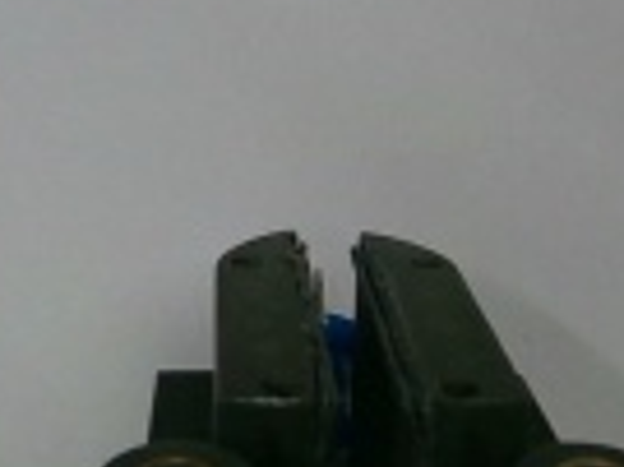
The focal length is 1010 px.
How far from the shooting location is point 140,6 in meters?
0.140

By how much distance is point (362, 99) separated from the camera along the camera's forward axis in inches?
5.20

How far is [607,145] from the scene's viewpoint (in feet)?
0.425

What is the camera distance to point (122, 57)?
0.442 feet

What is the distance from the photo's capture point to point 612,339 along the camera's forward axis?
116 mm

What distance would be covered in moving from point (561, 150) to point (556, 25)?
21 millimetres

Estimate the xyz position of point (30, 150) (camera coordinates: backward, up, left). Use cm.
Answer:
(-12.7, 1.1, 3.6)

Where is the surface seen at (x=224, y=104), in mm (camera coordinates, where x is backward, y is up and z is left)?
(-131, 17, 12)

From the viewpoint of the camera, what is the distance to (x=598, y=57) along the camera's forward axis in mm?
137

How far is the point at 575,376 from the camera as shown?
11.3 cm

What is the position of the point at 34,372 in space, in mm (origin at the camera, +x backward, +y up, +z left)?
(-111, -16, 31)

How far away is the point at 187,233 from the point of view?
0.397 feet

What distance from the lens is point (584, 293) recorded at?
0.118 meters
